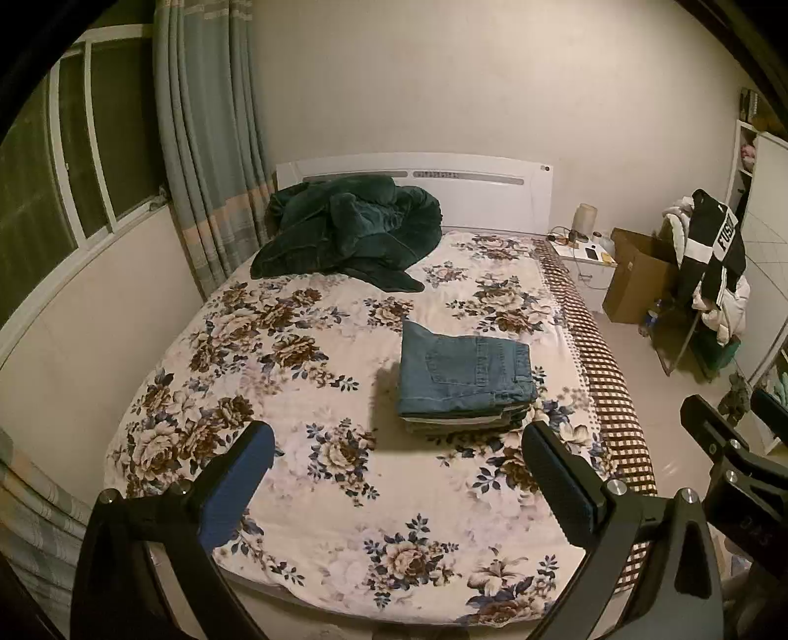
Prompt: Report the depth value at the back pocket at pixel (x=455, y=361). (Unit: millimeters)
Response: approximately 713 mm

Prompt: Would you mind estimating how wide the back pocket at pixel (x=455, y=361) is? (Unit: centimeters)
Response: approximately 15 cm

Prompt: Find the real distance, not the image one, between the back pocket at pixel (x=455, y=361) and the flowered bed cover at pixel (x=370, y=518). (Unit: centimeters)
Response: approximately 43 cm

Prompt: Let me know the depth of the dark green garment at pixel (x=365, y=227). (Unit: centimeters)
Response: approximately 133 cm

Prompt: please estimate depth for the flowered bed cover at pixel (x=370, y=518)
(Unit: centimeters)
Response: approximately 62 cm

